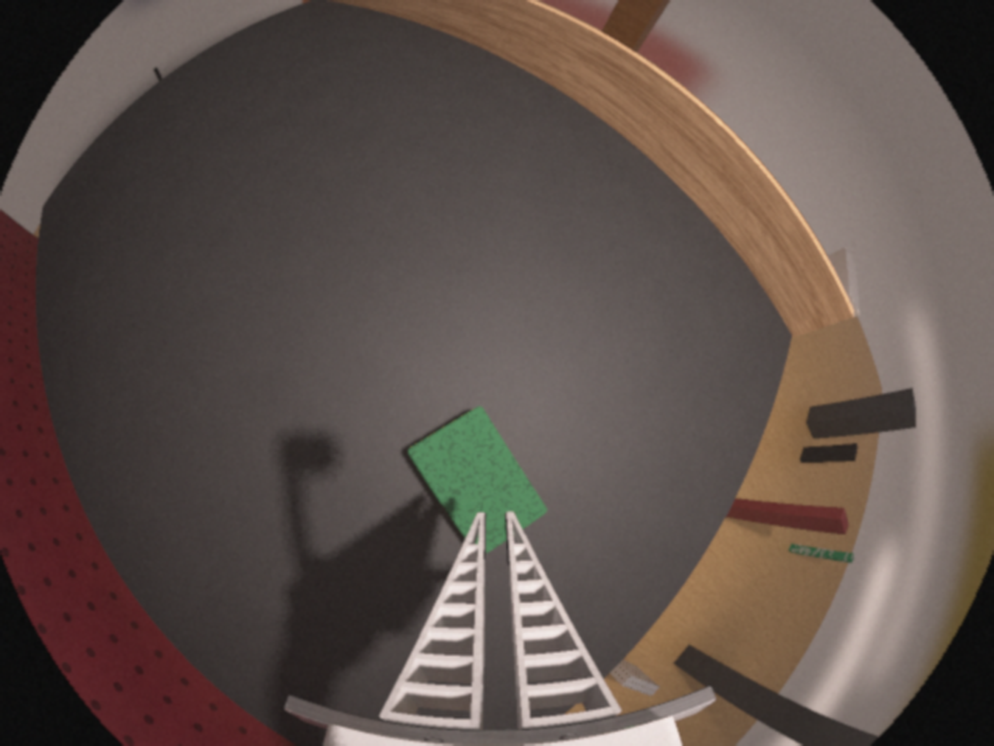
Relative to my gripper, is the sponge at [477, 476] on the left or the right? left
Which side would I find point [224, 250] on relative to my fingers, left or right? left
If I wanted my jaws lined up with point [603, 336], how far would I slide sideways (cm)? right by 10.9 cm
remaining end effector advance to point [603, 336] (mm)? approx. 182 mm
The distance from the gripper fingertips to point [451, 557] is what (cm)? approx. 13.0 cm
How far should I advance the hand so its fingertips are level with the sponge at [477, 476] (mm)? approx. 77 mm
